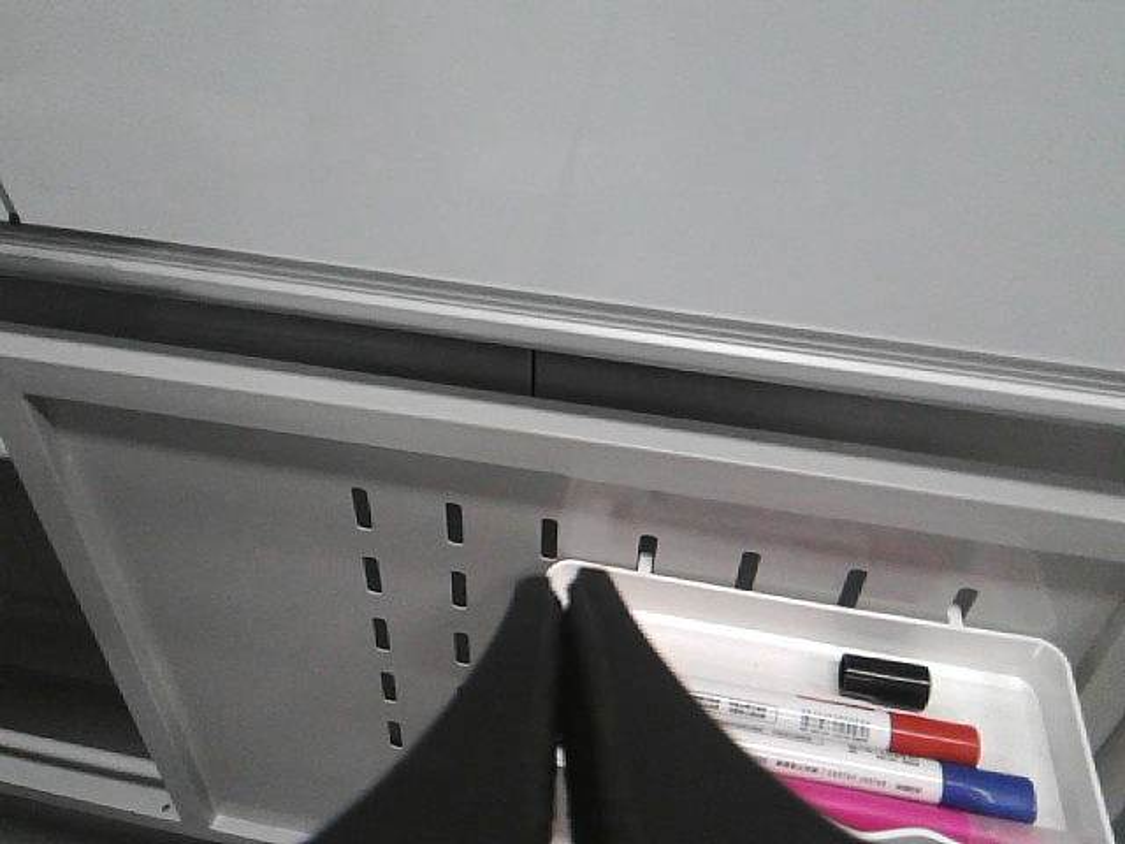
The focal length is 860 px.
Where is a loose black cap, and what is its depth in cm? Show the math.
Pixel: (883, 679)
Edges: (881, 703), (887, 660)
Size in pixels = √((887 - 881)² + (703 - 660)²) = 43 px
Physical size ≈ 1.7 cm
Depth = focal length × physical size / size in pixels = 860 × 1.7 / 43 = 34.0 cm
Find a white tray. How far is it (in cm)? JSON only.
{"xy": [1037, 676], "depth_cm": 34.2}
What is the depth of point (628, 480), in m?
0.324
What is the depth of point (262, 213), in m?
0.280
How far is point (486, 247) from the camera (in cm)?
27.4
